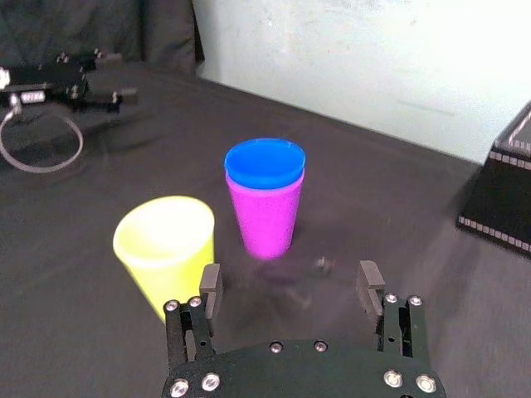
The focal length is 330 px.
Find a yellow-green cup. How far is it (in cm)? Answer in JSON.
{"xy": [163, 240], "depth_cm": 24.2}
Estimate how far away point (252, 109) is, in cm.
57.5
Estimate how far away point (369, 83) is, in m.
0.749
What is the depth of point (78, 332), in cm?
24.4
